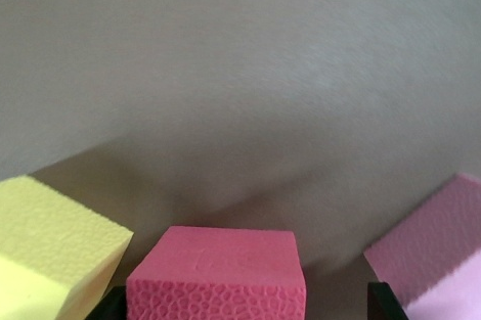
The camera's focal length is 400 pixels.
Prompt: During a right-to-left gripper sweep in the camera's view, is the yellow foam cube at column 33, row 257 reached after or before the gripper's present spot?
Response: after

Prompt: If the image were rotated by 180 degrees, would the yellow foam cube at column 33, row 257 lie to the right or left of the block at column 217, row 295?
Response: right

